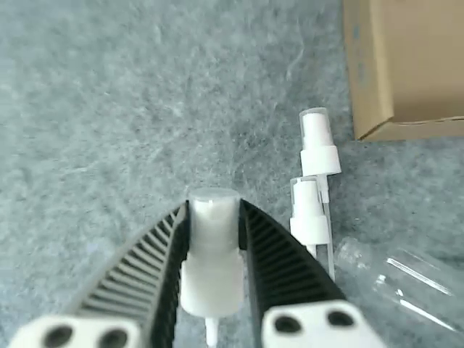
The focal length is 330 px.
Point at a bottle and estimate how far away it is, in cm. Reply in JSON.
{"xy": [408, 280], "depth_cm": 20.4}
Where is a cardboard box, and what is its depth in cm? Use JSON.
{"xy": [404, 43], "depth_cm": 22.1}
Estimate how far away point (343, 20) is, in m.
0.252
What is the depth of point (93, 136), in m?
0.264
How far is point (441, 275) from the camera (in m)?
0.203
